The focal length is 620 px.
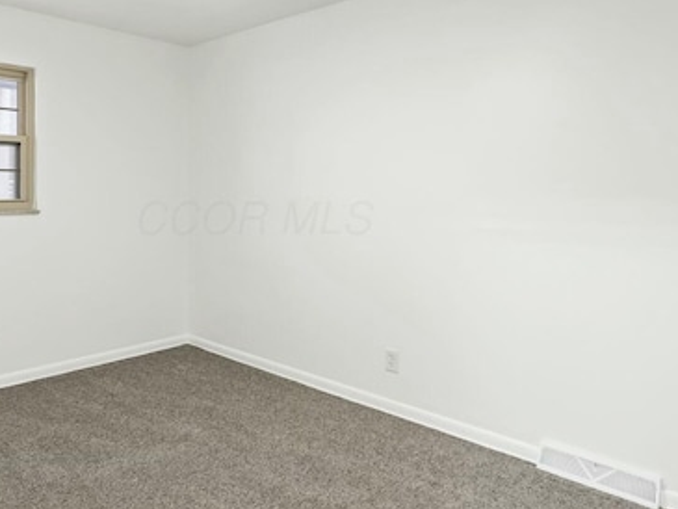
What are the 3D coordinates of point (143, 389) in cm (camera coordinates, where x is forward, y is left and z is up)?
(391, 126, -87)

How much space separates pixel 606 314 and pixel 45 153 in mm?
3417

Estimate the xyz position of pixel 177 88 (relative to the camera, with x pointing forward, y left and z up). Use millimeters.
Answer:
(4751, 1293, 1330)

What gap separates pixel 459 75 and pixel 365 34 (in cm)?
70

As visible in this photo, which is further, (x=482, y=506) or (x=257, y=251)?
(x=257, y=251)

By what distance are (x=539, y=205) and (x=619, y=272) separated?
46cm

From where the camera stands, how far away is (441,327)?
3541 millimetres

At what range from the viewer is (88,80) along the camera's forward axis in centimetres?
411

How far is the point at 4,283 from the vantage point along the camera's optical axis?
3768 mm

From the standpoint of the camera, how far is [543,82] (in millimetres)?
3058

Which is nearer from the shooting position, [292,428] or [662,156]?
[662,156]

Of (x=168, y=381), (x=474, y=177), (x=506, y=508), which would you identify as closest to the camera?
(x=506, y=508)

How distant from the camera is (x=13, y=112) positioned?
382 cm

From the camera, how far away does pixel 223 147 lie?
4.59 meters

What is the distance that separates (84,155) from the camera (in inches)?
163

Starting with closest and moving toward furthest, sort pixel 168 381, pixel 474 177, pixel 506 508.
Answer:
1. pixel 506 508
2. pixel 474 177
3. pixel 168 381

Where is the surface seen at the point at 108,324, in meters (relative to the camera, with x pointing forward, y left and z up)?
(4.42, 1.70, -0.51)

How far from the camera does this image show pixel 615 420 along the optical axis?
3005 millimetres

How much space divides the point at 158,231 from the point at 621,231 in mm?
3207

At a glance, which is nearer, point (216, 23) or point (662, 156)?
point (662, 156)

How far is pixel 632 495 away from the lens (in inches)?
114

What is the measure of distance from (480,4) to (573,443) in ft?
7.18

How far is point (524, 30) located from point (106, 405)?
10.1 ft
